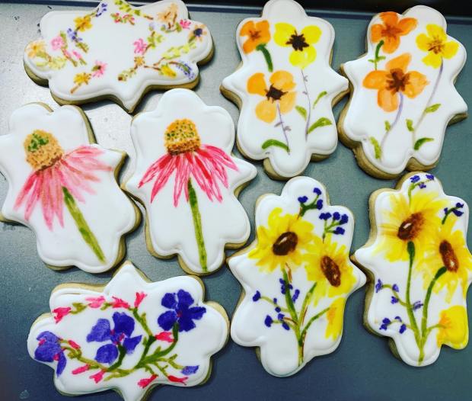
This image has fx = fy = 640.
Kindly provide the distance between the spot at pixel <457, 265> and the decorated sugar cookie at <295, 277>. Give it in meters.
0.086
What's the camera's distance to the decorated sugar cookie at <295, 277> in meters?
0.322
At what distance from the camera does the spot at pixel <27, 147> appear in meters?
0.318
